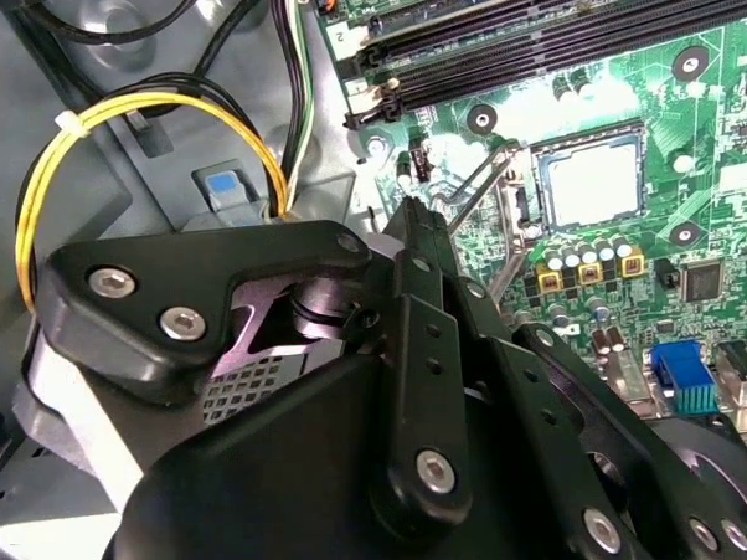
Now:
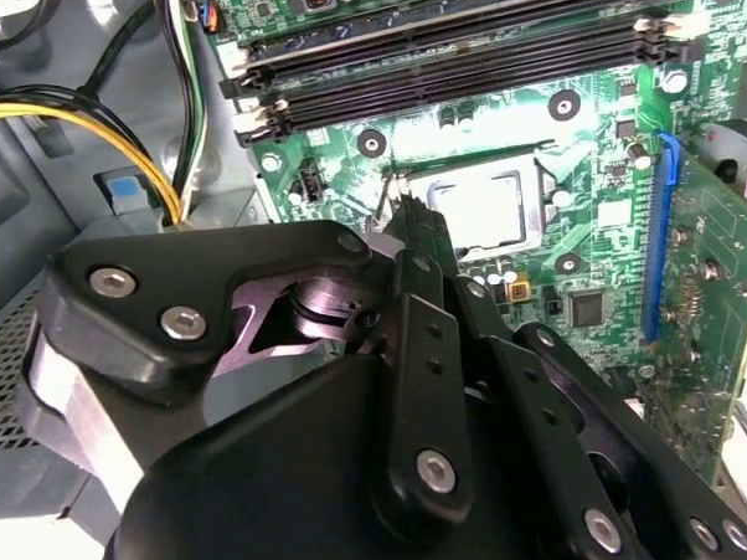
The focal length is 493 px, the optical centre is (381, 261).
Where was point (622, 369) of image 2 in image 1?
[738, 344]
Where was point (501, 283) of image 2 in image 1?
[613, 258]
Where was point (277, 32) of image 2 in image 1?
[390, 8]
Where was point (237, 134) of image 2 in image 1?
[350, 116]
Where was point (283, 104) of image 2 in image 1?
[395, 83]
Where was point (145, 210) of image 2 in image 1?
[243, 204]
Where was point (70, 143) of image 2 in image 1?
[169, 141]
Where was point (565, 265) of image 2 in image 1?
[680, 235]
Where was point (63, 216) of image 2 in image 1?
[161, 216]
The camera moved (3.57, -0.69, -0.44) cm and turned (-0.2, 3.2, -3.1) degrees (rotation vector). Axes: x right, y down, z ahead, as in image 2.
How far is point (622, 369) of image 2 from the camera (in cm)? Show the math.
Same point in image 1: (738, 344)
Lens distortion: small
Without the rotation = (738, 344) rotated by (0.2, -3.2, 3.1) degrees = (693, 357)
Shift in x = 693 − 622 = 71 px
Pixels from centre = 693 − 381 = 312 px
Depth = (focal length × move right − pixels from centre × move ahead) / shift = (493 × 3.57 − 312 × (-0.44)) / 71 = (1760.01 − (-137.28)) / 71 = 1897.29 / 71 = 26.7 cm
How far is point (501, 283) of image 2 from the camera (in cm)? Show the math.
Same point in image 1: (613, 258)
Lens distortion: small
Without the rotation = (613, 258) rotated by (0.2, -3.2, 3.1) degrees = (580, 268)
Shift in x = 580 − 501 = 79 px
Pixels from centre = 580 − 381 = 199 px
Depth = (focal length × move right − pixels from centre × move ahead) / shift = (493 × 3.57 − 199 × (-0.44)) / 79 = (1760.01 − (-87.56)) / 79 = 1847.57 / 79 = 23.4 cm
